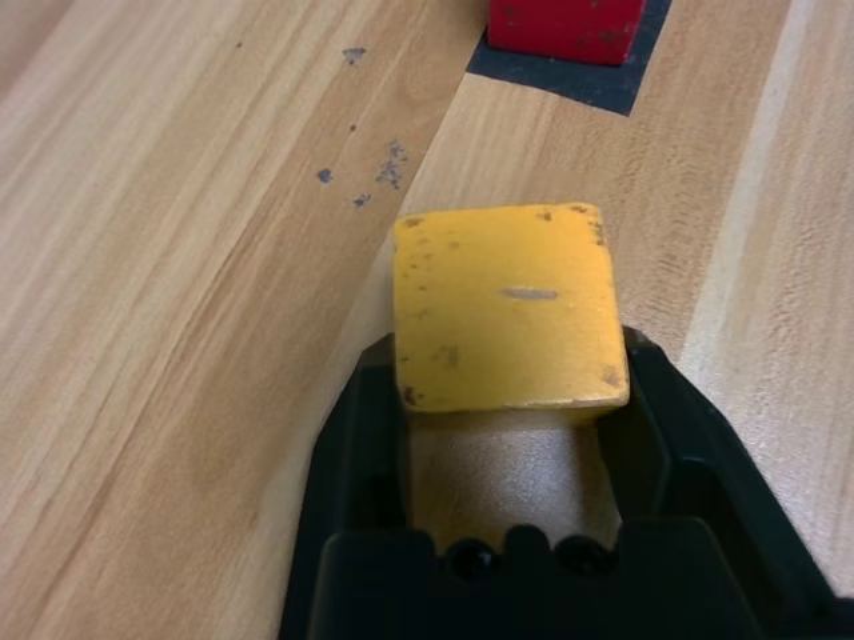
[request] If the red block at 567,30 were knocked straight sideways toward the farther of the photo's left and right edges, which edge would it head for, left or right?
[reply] Left.
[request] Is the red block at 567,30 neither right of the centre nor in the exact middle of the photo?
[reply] No.
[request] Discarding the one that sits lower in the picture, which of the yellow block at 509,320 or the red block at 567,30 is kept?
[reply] The red block.
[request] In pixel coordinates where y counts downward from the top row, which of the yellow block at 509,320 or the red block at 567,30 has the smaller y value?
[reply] The red block.
